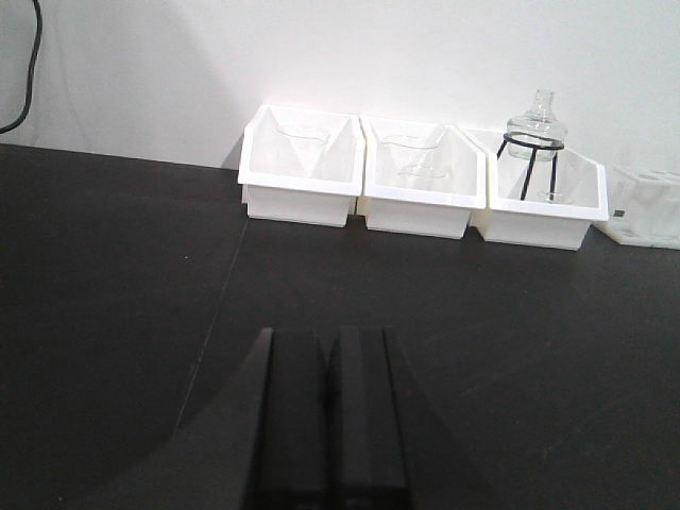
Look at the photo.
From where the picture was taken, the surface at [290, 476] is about 3.0 in away.
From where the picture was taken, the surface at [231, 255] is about 22.6 in away.
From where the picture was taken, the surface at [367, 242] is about 25.6 in away.
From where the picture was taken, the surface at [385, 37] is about 31.2 in away.
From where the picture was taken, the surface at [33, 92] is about 32.1 in away.
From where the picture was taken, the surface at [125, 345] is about 16.1 in away.
